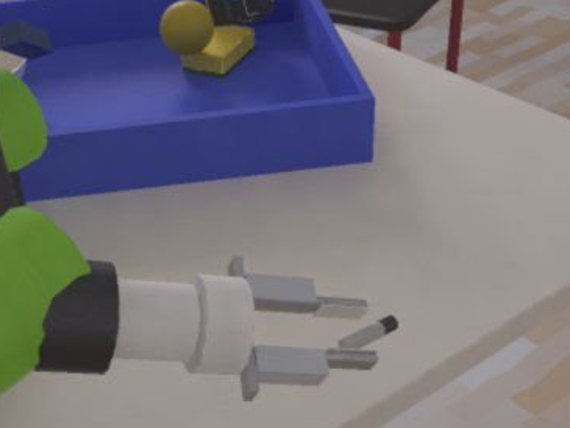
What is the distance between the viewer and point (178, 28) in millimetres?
1190

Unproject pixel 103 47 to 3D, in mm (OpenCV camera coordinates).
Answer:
(-247, -227, 1338)

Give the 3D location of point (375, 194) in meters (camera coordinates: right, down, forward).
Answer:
(0.091, -0.019, 1.019)

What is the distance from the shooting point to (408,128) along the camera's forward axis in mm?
1131

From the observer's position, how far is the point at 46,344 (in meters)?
0.536

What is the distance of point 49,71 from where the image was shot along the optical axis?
50.48 inches

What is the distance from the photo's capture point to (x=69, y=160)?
3.292 feet

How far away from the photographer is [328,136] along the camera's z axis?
1.046 metres

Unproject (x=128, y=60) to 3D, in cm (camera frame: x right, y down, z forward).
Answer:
(-20.7, -20.4, 130.2)

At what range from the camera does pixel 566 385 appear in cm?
181.6

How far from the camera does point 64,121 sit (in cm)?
116.4

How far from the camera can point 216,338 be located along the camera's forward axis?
1.879ft
